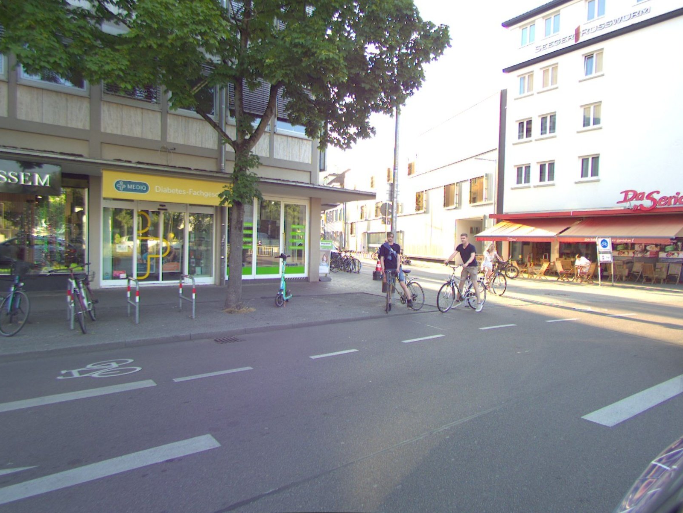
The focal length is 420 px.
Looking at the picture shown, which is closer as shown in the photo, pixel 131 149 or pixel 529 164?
pixel 131 149

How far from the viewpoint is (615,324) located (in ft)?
28.7

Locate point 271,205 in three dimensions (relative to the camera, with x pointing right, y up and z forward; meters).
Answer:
(-3.08, 2.15, 18.42)

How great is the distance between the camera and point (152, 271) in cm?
1487

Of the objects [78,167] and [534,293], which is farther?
[534,293]

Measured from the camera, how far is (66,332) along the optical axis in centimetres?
660

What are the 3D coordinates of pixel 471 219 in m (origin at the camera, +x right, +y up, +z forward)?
(10.56, 2.94, 35.23)

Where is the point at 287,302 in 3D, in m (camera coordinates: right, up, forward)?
(-1.38, -1.11, 10.66)

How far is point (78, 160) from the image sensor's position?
30.9 ft

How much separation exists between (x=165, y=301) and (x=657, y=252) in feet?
76.1

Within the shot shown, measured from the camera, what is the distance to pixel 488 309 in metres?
10.4

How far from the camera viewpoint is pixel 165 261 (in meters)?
13.0

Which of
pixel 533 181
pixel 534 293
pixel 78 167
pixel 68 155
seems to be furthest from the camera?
pixel 533 181

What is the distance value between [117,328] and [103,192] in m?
4.42

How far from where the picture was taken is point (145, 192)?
10.6m

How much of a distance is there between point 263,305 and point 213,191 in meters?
3.74

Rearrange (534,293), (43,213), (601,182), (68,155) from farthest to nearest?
(601,182) → (534,293) → (43,213) → (68,155)

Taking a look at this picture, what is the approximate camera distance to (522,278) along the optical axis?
21.6 m

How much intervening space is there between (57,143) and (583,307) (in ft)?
46.3

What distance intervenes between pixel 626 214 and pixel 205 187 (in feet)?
71.7

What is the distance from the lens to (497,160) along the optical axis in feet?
94.7

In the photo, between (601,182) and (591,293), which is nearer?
(591,293)

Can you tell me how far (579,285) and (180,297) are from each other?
15746 mm
